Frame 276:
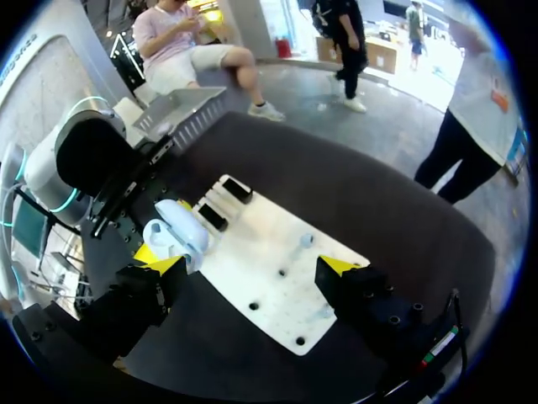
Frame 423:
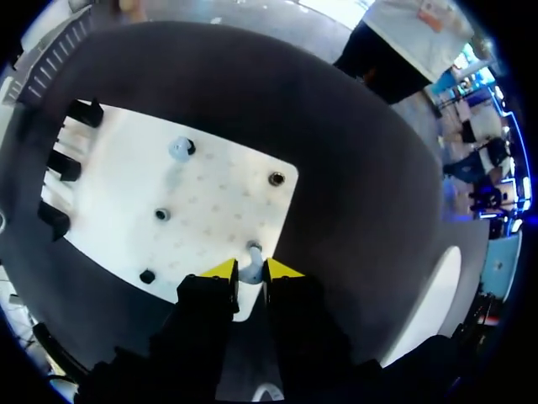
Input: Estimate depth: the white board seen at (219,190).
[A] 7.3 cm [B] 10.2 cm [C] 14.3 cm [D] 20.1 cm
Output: C
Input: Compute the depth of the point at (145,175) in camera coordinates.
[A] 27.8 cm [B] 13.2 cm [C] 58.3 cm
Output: B
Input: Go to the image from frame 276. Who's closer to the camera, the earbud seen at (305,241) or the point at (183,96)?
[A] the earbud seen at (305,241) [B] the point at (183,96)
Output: A
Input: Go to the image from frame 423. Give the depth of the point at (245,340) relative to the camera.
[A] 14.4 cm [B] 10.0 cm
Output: A
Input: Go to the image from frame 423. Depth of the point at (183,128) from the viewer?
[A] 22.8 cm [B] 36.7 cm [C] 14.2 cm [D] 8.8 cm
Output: C
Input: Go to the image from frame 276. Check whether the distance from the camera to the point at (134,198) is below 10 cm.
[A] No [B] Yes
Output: A
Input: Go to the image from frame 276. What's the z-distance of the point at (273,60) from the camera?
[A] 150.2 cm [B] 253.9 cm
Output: B
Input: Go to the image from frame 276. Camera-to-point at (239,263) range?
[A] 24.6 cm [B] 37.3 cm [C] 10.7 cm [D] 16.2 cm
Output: A
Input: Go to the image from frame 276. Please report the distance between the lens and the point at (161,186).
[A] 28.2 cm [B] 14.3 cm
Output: B
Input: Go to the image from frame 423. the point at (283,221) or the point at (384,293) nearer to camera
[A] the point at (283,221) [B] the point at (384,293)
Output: A
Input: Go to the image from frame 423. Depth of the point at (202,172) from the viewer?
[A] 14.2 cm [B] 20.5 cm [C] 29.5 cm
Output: A
